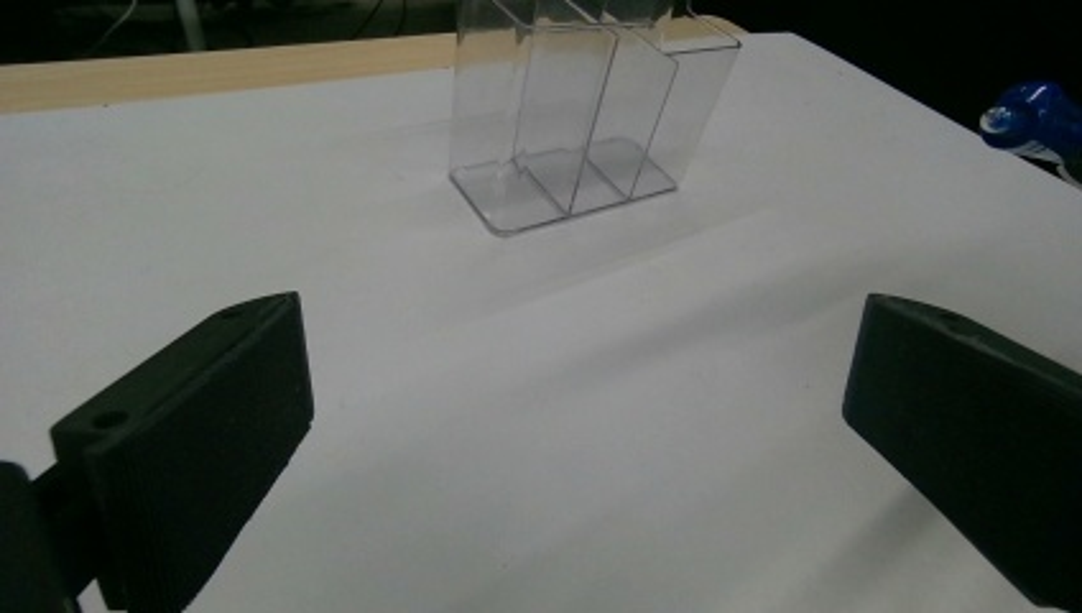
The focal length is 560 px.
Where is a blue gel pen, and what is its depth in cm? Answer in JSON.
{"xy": [1032, 123], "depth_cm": 13.1}
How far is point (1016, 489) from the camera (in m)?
0.07
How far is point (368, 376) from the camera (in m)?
0.21
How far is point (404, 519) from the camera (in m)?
0.18
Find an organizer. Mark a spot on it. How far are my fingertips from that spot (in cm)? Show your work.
Where the fingertips would meet: at (590, 316), depth: about 11.2 cm
Organizer: at (590, 75), depth: about 23.0 cm
Forward = object depth - fingertip depth = 23.0 - 11.2 = 11.8 cm
Right of the fingertips: about 1.1 cm
Down from the fingertips: about -9.8 cm
Distance = sqrt(forward^2 + right^2 + down^2) = sqrt(11.8^2 + 1.1^2 + (-9.8)^2) = 15.4 cm
